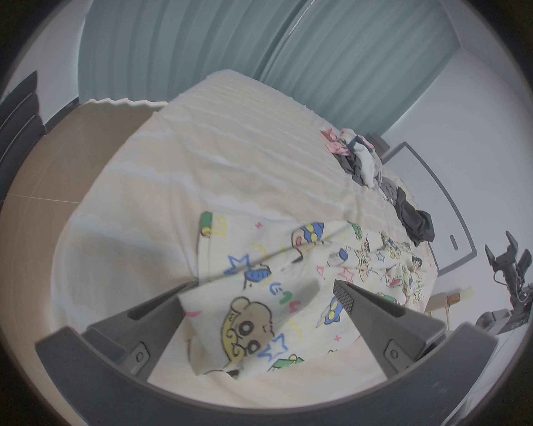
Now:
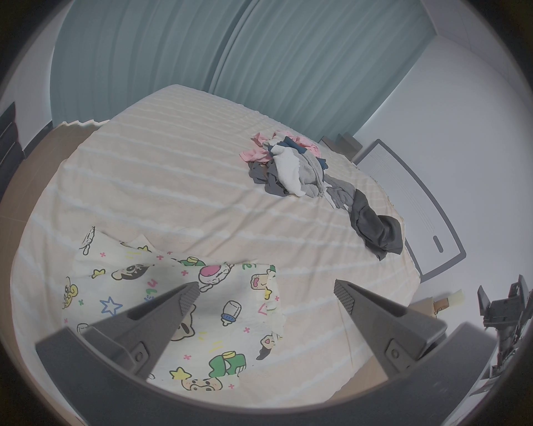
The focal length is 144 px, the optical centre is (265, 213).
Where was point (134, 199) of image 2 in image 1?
[288, 169]
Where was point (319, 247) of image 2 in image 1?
[390, 228]
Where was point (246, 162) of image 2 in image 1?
[332, 154]
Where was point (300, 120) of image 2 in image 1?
[337, 118]
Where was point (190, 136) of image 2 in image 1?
[286, 122]
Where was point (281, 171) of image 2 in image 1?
[363, 165]
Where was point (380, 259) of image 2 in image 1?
[416, 245]
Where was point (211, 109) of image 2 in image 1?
[278, 99]
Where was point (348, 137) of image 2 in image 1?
[376, 137]
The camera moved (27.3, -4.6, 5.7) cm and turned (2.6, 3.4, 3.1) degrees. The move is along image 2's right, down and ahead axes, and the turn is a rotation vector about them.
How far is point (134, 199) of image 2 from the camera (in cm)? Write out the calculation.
Same point in image 1: (288, 169)
Lens distortion: too large to triangulate
Depth ≈ 21.6 cm
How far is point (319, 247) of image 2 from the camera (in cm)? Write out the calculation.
Same point in image 1: (390, 228)
Lens distortion: too large to triangulate
Depth ≈ 37.9 cm
